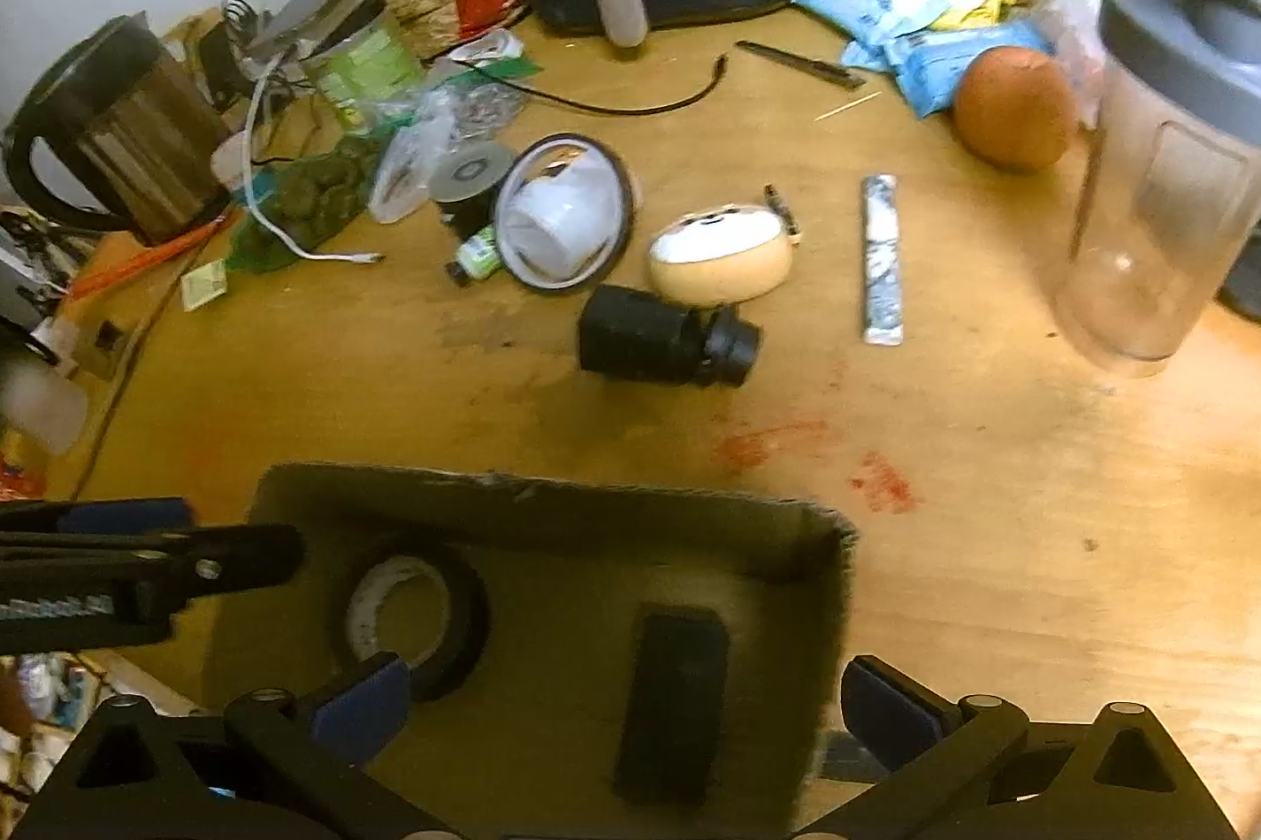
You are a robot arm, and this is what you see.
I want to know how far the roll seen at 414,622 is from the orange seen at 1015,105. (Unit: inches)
16.4 in
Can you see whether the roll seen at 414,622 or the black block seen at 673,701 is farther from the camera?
the roll
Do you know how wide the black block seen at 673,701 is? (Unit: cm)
3.6 cm
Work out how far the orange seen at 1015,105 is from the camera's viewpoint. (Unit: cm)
27.4 cm
